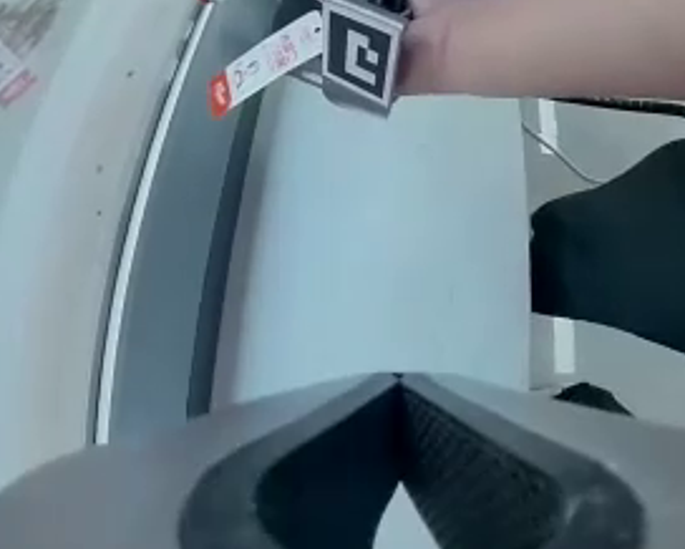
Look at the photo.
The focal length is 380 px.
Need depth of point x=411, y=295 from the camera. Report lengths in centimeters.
36 cm
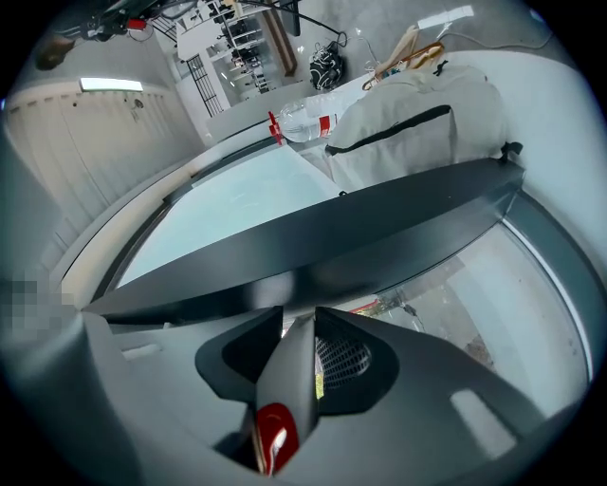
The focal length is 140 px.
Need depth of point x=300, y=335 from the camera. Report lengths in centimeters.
9 cm
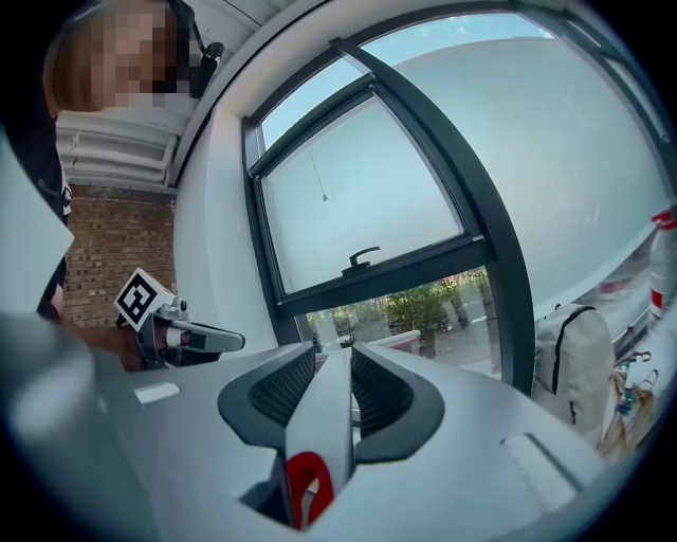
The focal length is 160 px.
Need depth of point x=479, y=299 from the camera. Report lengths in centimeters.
45 cm
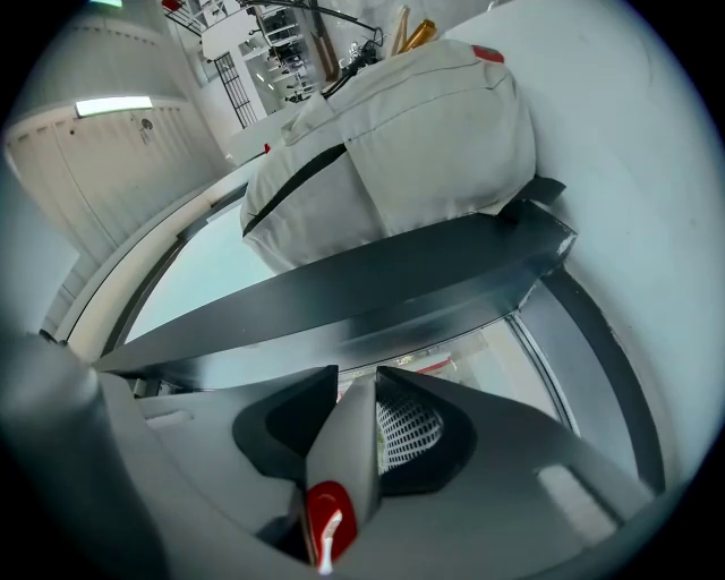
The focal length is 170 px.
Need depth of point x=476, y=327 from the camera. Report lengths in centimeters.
19 cm
